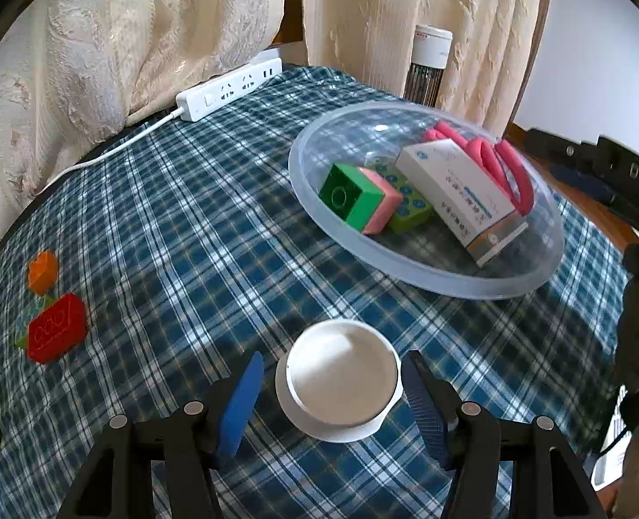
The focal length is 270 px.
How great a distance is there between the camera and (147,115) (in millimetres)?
309

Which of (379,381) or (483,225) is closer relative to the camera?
(379,381)

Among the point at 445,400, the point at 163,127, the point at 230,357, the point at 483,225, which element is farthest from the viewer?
the point at 163,127

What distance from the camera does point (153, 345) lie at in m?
0.14

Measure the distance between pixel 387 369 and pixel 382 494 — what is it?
0.07 metres

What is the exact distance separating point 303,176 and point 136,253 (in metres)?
0.14

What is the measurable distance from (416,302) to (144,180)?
279 millimetres

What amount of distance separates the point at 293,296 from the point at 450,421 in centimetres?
11.2

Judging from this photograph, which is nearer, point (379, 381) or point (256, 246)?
point (379, 381)

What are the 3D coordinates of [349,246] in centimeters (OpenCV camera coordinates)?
(1.5, -0.7, 13.9)

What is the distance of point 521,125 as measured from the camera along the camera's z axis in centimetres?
166.3

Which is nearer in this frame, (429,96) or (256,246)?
(256,246)

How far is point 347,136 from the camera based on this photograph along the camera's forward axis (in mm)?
253

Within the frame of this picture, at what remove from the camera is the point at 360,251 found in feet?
0.45

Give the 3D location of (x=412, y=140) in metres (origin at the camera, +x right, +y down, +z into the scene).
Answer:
(0.097, -0.129, 0.260)

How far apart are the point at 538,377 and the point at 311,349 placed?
146mm

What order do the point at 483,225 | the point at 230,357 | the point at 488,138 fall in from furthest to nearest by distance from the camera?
the point at 488,138, the point at 483,225, the point at 230,357

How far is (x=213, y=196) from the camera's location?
0.693 feet

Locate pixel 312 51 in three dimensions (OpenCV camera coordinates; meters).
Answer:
(-0.018, -0.409, 0.421)

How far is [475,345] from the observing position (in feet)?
0.45

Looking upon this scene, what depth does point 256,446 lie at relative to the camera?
0.11 metres

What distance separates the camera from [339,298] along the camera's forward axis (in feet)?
0.51

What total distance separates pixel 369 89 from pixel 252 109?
177 millimetres
